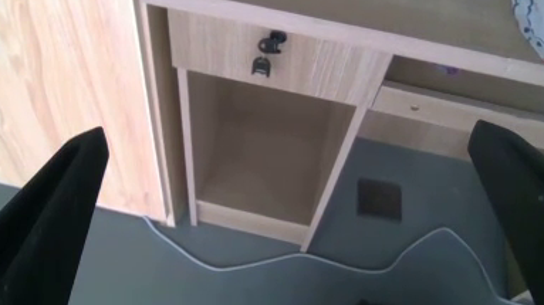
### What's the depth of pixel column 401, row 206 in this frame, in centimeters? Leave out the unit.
123.3

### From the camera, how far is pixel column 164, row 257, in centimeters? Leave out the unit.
108.1

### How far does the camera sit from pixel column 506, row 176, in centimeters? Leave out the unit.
13.5

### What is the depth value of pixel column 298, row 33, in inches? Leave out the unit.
22.4

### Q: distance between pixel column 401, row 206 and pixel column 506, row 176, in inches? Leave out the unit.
44.8

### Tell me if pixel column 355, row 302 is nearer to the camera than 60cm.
No.

